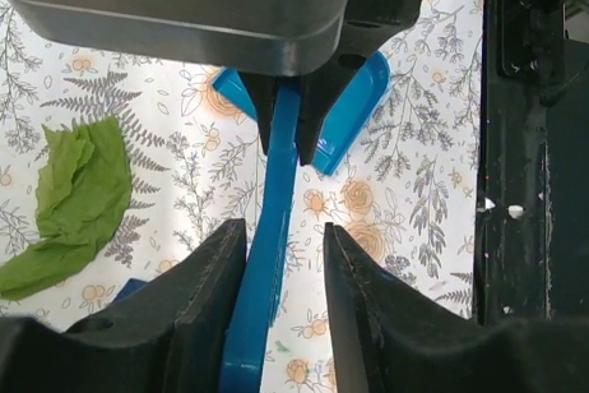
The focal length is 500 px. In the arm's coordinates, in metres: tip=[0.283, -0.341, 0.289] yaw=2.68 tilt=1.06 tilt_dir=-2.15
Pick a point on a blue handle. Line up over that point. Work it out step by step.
Blue handle: pixel (256, 303)
Where the gripper would land: (283, 234)
Gap right in the image ~ -0.012 m
Gap up in the image ~ -0.017 m
Image right, in the arm's axes = (cos(yaw), sin(yaw)) = (cos(2.68), sin(2.68)) = (-0.895, 0.445)
Image up, in the arm's axes = (-sin(yaw), cos(yaw)) = (-0.445, -0.895)
Move = gap right * image right + gap up * image up = -0.012 * (-0.895, 0.445) + (-0.017) * (-0.445, -0.895) = (0.018, 0.010) m
Target = tip + move = (0.283, -0.341) + (0.018, 0.010) = (0.301, -0.331) m
Distance to move = sqrt(0.018**2 + 0.010**2) = 0.021 m
Lined up already (within 0.02 m)? 0.021 >= 0.02, so no
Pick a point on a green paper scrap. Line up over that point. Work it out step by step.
Green paper scrap: pixel (84, 181)
Where the gripper would land: (283, 234)
Gap right in the image ~ -0.107 m
Gap up in the image ~ 0.052 m
Image right, in the arm's axes = (cos(yaw), sin(yaw)) = (cos(2.68), sin(2.68)) = (-0.895, 0.445)
Image up, in the arm's axes = (-sin(yaw), cos(yaw)) = (-0.445, -0.895)
Move = gap right * image right + gap up * image up = -0.107 * (-0.895, 0.445) + 0.052 * (-0.445, -0.895) = (0.073, -0.094) m
Target = tip + move = (0.283, -0.341) + (0.073, -0.094) = (0.356, -0.435) m
Distance to move = sqrt(0.073**2 + (-0.094)**2) = 0.119 m
Lined up already (within 0.02 m)? 0.119 >= 0.02, so no
